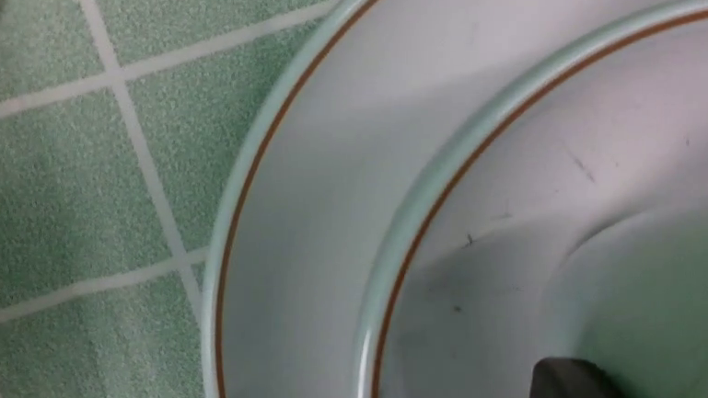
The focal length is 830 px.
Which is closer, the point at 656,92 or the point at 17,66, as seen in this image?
the point at 17,66

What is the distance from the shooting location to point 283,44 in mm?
161

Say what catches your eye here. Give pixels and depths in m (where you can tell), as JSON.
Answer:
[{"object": "bowl", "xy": [528, 177], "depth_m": 0.178}, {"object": "cup", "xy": [693, 287]}]

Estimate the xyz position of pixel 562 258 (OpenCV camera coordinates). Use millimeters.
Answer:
(45, 13, 183)

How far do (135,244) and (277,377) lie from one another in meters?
0.040

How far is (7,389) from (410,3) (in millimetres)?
111

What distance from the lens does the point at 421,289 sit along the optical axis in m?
0.177

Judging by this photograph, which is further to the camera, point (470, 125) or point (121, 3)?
point (470, 125)

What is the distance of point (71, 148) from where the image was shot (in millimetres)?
156

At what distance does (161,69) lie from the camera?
0.156 metres

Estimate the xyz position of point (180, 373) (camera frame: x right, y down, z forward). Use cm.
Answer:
(-3.6, 3.6, 17.0)

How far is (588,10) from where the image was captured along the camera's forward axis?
166 millimetres

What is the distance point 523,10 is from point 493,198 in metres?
0.039

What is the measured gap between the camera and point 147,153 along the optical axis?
0.159 meters

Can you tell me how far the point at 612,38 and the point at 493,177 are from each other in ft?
0.116

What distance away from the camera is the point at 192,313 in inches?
6.60

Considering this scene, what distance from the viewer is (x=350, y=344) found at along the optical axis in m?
0.175
